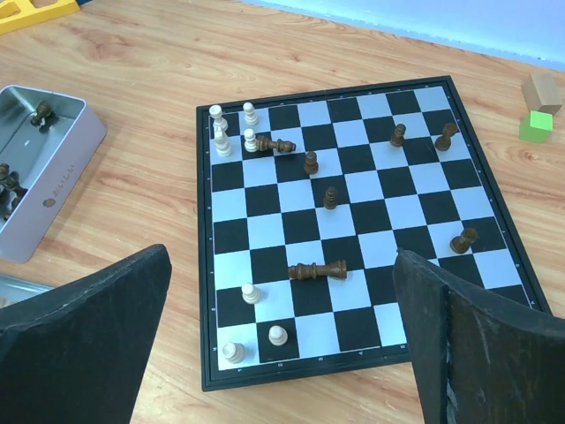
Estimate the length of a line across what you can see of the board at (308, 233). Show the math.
True size ≈ 31.4 cm
Edge pixels: (199, 249), (505, 206)
Size in the image = √((505 - 199)² + (249 - 206)²) = 309 px
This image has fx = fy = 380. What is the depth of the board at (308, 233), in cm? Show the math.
Distance from the camera = focal length × true size / size in the image = 380 × 31.4 / 309 = 38.6 cm
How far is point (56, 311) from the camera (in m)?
0.085
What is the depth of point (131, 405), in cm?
11.3
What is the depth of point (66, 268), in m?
0.395
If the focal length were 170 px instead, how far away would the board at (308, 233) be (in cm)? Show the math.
Distance from the camera = focal length × true size / size in the image = 170 × 31.4 / 309 = 17.3 cm
